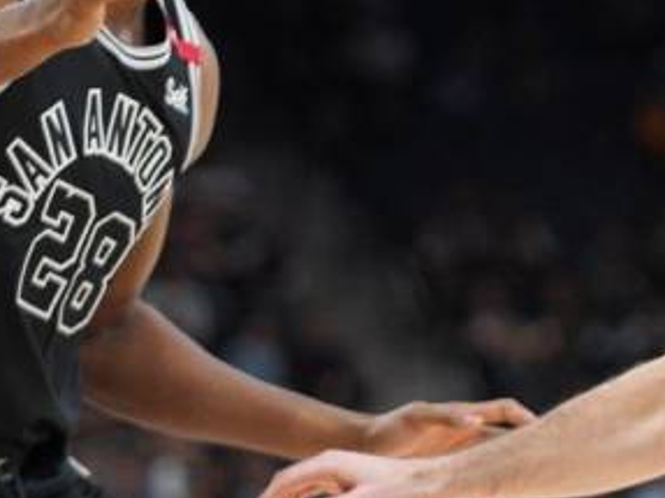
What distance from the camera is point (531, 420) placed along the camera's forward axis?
15.9ft

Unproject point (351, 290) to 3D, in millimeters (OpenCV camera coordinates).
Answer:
(130, 290, 16917)

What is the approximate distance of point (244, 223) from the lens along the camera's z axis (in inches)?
604

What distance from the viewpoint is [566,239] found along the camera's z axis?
17425 mm

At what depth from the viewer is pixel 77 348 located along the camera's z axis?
4.48m

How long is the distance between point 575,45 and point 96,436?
7319mm

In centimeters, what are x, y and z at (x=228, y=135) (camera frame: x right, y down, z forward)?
(-75, -82, 1762)

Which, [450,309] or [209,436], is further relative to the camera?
[450,309]

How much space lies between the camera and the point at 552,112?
18335mm

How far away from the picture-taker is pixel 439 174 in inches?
696

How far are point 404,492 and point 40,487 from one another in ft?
2.22

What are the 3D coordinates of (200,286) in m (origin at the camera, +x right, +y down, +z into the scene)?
(-0.78, 0.22, 14.50)

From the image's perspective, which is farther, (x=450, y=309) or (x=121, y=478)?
(x=450, y=309)

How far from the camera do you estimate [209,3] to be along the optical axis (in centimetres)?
1782

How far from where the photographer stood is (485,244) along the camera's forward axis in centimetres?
1628

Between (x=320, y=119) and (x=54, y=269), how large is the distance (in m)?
13.3

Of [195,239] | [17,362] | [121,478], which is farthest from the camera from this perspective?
[195,239]

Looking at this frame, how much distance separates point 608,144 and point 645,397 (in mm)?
13684

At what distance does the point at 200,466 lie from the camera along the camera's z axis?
12.8 m

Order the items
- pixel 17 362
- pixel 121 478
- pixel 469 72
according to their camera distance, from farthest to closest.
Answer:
pixel 469 72
pixel 121 478
pixel 17 362

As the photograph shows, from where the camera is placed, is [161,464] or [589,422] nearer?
[589,422]

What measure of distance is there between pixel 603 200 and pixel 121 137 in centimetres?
1374

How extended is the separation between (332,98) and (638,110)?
8.12 feet
